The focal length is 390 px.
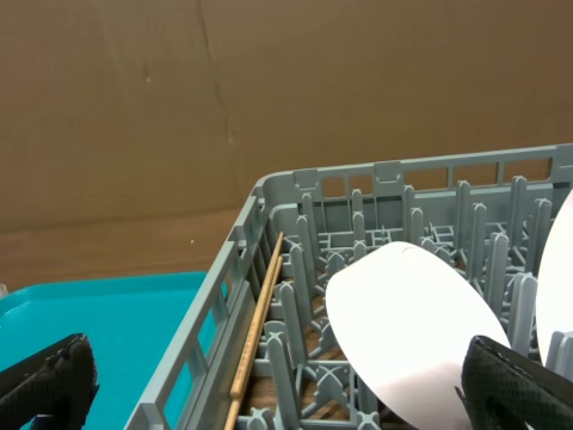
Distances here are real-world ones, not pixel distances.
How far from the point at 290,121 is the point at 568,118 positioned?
384 millimetres

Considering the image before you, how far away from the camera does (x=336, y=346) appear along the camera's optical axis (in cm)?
32.2

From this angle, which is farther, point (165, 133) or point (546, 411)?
point (165, 133)

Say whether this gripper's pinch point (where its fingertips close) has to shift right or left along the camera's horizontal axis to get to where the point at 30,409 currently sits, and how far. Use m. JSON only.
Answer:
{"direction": "left", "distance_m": 0.045}

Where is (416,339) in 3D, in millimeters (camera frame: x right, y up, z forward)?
(66, -64, 199)

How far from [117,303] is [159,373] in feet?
0.883

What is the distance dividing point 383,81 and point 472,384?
504mm

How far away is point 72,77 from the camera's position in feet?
1.866

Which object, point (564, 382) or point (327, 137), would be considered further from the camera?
point (327, 137)

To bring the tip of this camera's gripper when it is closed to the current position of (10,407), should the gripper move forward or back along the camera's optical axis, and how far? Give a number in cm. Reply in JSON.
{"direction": "back", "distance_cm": 2.9}

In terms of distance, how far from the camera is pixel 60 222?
69.1cm

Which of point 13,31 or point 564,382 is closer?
point 564,382

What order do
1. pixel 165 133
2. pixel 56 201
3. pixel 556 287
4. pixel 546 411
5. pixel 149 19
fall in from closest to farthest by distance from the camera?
pixel 546 411, pixel 556 287, pixel 149 19, pixel 165 133, pixel 56 201

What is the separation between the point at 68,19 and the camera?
532 millimetres

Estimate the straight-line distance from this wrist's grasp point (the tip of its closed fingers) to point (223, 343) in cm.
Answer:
20.0

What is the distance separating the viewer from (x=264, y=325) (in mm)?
339

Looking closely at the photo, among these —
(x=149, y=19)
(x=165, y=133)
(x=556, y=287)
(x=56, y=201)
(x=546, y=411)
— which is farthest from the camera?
(x=56, y=201)

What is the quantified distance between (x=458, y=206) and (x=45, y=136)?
2.042ft

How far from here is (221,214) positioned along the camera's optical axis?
633 millimetres

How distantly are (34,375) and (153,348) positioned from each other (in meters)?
0.322

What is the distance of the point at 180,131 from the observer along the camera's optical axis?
0.594 m

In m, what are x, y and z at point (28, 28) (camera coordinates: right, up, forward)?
(-0.372, 0.269, 0.542)

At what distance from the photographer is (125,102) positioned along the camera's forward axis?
580 millimetres

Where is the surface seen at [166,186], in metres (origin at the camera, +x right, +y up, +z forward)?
(-0.199, 0.047, 0.638)

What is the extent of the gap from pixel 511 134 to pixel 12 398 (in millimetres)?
627

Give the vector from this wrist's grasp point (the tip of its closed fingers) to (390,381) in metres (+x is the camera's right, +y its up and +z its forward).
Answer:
(0.055, -0.049, 0.099)

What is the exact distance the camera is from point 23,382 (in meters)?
0.069
